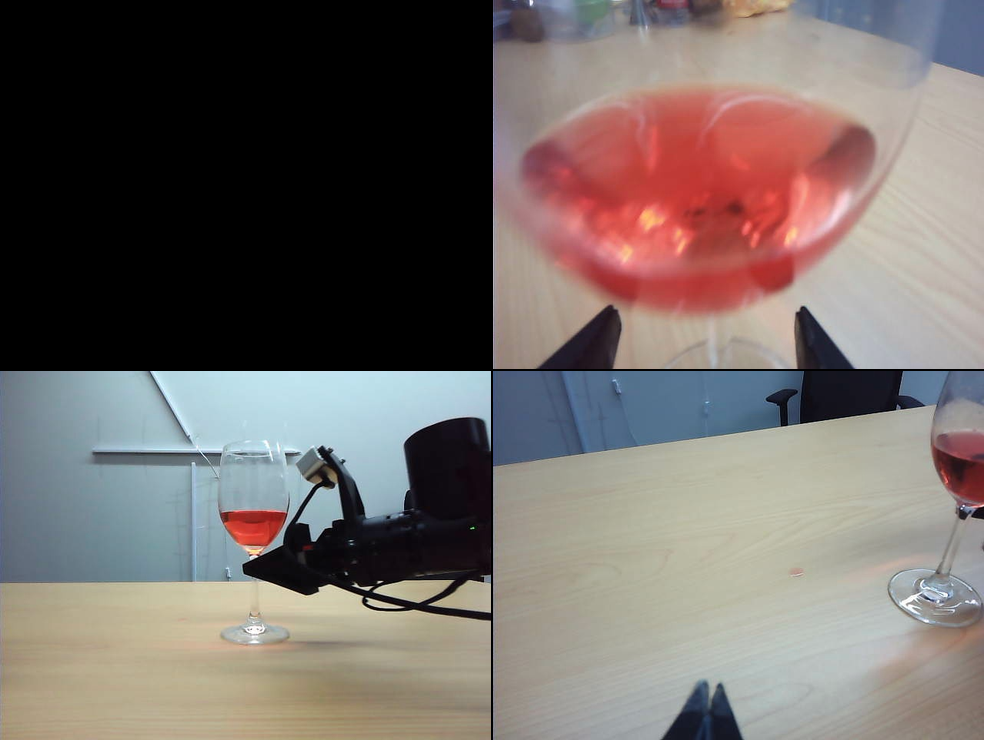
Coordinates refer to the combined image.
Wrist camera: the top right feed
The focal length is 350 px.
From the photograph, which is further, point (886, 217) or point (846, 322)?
point (886, 217)

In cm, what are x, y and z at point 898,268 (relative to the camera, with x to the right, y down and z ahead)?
(9.7, 5.3, 21.8)

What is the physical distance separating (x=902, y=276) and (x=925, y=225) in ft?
0.189

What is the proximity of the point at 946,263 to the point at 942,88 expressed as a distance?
34.1 cm

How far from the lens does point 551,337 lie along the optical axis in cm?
18.3

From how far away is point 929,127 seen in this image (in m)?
0.378

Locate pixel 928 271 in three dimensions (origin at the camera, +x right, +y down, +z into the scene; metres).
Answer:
(0.114, 0.054, 0.216)

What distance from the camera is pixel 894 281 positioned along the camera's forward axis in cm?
21.0

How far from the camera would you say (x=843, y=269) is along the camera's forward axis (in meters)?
0.218

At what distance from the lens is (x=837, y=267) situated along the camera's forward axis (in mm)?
220

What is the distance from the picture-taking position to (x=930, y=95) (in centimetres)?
45.4

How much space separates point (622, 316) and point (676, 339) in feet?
0.114

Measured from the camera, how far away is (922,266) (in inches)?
8.64

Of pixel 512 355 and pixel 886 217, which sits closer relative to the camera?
pixel 512 355

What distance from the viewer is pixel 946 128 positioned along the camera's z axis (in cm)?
37.5

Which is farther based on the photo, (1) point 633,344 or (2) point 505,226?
(2) point 505,226

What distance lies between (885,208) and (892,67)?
370 millimetres
